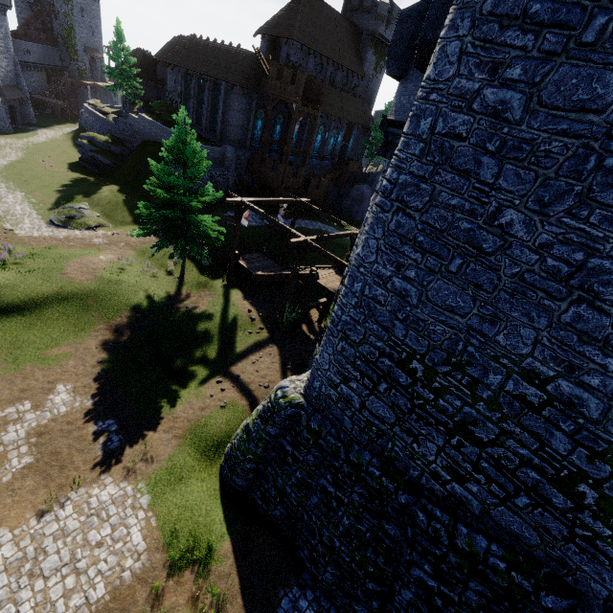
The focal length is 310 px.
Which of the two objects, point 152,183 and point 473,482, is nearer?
point 473,482

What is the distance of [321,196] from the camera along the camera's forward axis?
39406mm

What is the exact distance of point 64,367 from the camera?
50.2 ft

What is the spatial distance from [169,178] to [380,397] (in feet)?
54.1

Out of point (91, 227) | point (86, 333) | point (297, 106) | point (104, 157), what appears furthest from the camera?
point (104, 157)

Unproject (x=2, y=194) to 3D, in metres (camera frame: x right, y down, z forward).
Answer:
(-28.01, -10.28, 28.23)

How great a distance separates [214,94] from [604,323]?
133 feet

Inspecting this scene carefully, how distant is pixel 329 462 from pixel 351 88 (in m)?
53.1

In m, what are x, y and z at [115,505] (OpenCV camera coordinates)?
(-6.68, 6.95, 10.72)

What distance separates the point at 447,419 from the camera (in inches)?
273

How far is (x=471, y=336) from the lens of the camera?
6.15 metres

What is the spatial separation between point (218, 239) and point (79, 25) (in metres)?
65.2

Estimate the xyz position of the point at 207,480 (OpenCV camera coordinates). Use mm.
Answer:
(-4028, 7063, 12453)

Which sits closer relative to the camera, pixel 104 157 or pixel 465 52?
pixel 465 52

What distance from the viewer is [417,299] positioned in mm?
6719

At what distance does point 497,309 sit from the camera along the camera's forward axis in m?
5.72

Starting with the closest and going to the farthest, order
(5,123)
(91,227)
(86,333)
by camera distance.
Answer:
(86,333), (91,227), (5,123)

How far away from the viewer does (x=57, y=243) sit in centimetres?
2420

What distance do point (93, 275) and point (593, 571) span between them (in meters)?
25.8

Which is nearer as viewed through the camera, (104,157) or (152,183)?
(152,183)

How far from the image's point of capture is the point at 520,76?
4727 millimetres

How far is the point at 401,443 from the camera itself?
796 cm

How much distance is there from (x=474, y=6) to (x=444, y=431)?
7.98 metres
